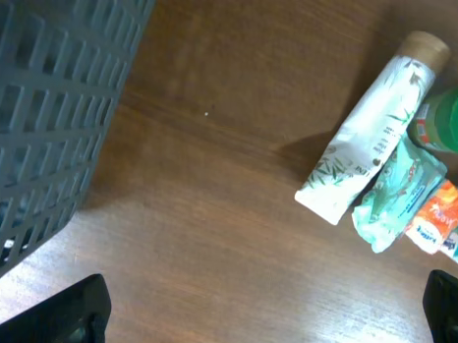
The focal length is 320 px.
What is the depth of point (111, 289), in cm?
38.1
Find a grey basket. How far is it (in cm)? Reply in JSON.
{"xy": [44, 50], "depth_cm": 17.1}
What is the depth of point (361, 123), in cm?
33.5
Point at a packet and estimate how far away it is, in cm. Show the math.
Position in the image: (413, 172)
Edges: (362, 237), (426, 152)
Span in pixels = sqrt((426 - 362)^2 + (237 - 152)^2) = 106 px
Real span: about 11.9 cm
Depth = focal length * real span / span in pixels = 320 * 11.9 / 106 = 35.9 cm
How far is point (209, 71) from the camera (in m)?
0.35
